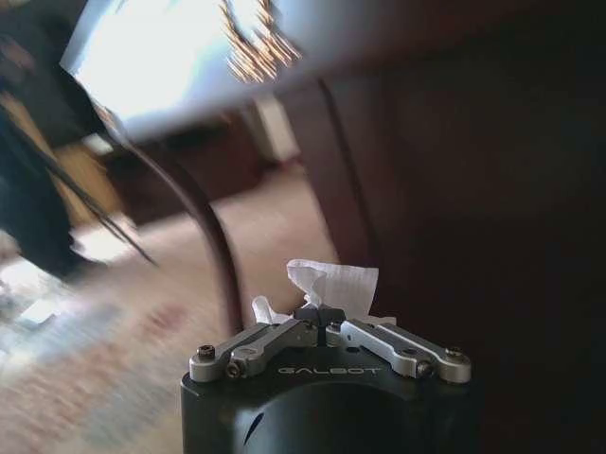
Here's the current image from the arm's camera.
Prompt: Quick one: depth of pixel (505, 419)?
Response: 63.5 cm.

